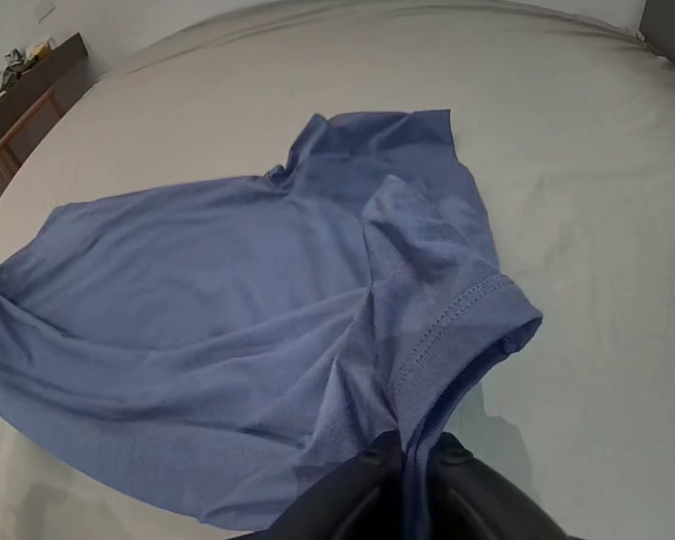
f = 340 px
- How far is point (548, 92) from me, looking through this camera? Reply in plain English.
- The depth is 417 mm.
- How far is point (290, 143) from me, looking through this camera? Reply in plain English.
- The depth is 416 mm.
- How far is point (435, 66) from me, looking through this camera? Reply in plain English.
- The depth is 494 mm.
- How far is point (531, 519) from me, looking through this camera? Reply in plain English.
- The depth is 49 mm.
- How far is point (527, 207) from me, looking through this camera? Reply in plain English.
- The depth is 294 mm.
